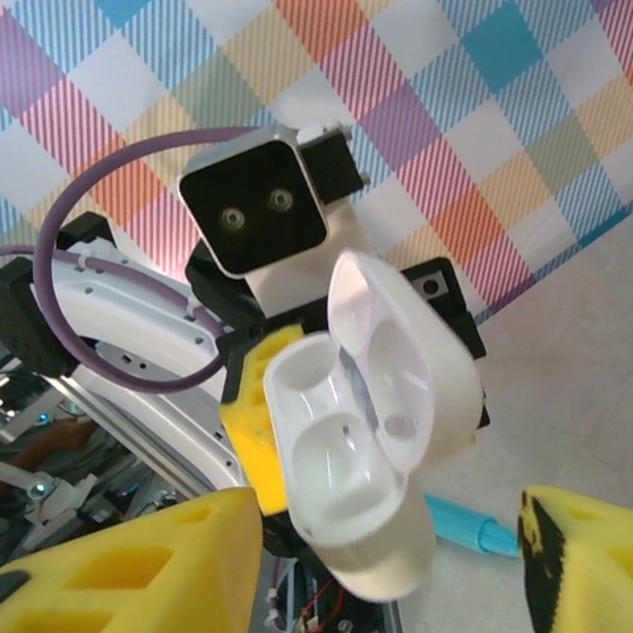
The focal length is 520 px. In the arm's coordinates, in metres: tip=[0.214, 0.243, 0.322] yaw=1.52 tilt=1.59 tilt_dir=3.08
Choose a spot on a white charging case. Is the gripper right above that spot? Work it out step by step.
White charging case: pixel (376, 396)
Going straight down, the gripper lands at: (388, 513)
Offset right in the image ≈ 0.006 m (as if seen from straight overhead; perspective puts the point's pixel left of the landing spot)
Offset up in the image ≈ 0.016 m
Image right, in the arm's axes = (cos(yaw), sin(yaw)) = (cos(1.52), sin(1.52)) = (0.051, 0.999)
Image up, in the arm's axes = (-sin(yaw), cos(yaw)) = (-0.999, 0.051)
Move = offset right × image right + offset up × image up = 0.006 × (0.051, 0.999) + 0.016 × (-0.999, 0.051) = (-0.016, 0.007) m
Goal = tip + move = (0.214, 0.243) + (-0.016, 0.007) = (0.198, 0.250) m
Length of the move = √((-0.016)² + 0.007²) = 0.017 m
Lined up (within 0.02 m)? 0.017 < 0.02, so yes
